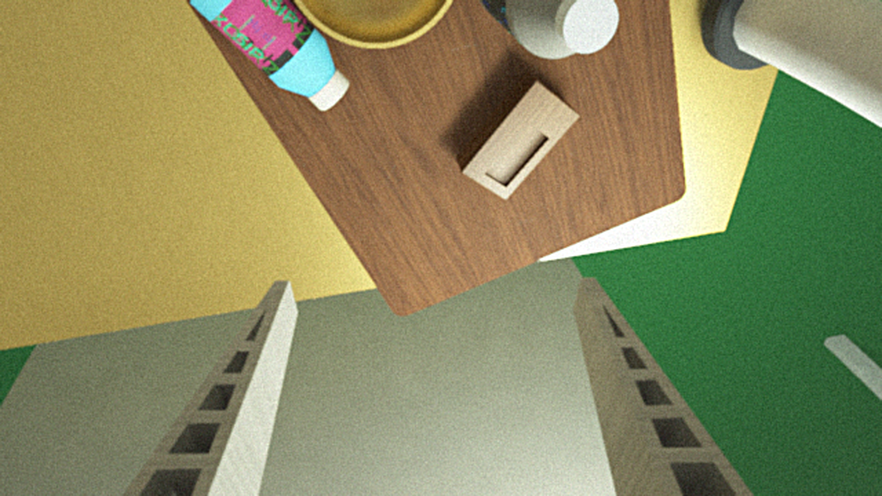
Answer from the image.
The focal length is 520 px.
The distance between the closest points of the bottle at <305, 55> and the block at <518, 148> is 0.119 metres.
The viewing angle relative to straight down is 38°.
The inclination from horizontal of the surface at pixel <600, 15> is 0°.
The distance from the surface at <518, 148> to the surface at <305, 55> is 0.191 metres.
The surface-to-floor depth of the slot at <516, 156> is 0.006 metres.
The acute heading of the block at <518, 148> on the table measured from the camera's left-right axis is 52°.
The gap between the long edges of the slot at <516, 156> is 0.026 metres.
